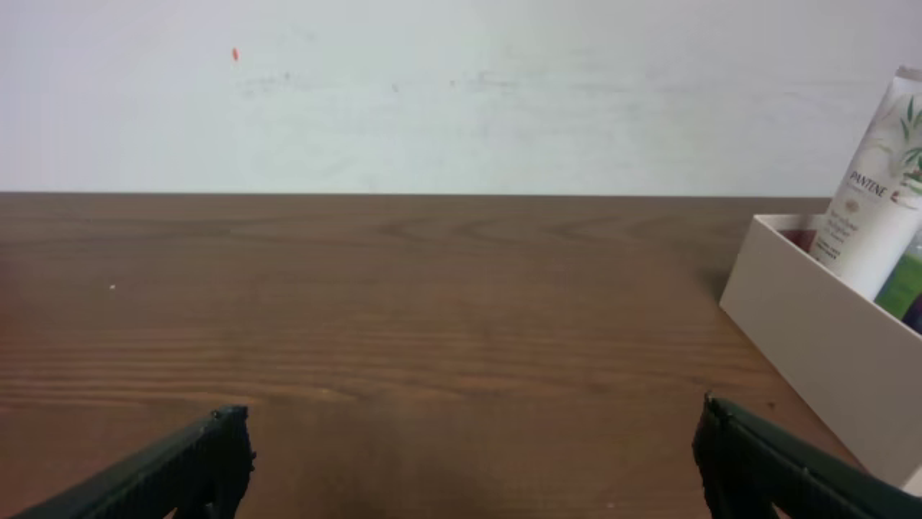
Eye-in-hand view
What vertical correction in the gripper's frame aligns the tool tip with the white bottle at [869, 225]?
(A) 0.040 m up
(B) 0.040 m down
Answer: B
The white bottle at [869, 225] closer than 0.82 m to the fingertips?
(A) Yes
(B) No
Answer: A
